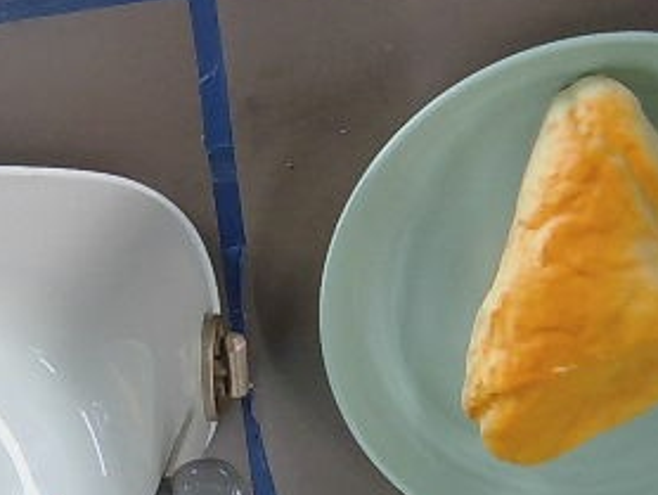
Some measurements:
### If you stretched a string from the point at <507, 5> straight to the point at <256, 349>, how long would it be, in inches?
6.2 in

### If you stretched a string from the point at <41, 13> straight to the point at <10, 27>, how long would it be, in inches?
0.5 in

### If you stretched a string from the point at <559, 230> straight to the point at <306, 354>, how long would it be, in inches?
4.5 in

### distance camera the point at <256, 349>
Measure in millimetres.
437 mm

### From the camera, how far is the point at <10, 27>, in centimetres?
40.2 cm

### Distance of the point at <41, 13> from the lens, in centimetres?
40.0 cm

